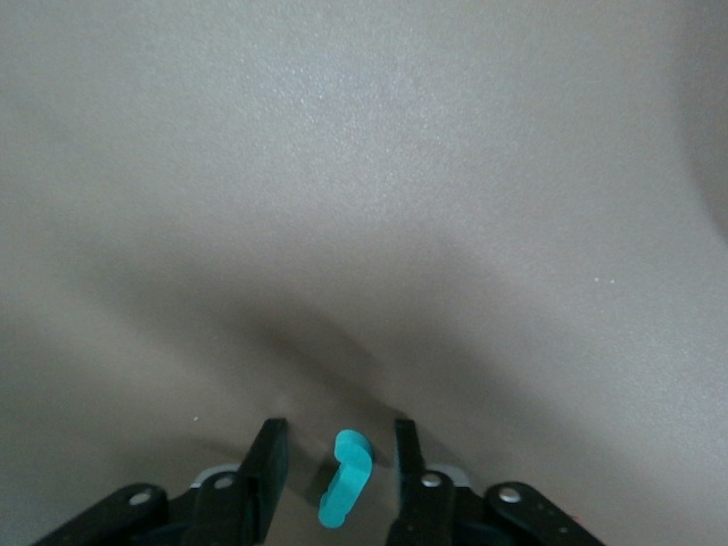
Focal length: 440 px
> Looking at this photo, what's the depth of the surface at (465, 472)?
about 15.9cm
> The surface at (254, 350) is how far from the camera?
about 15.0cm
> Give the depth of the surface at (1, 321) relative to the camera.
about 14.6cm
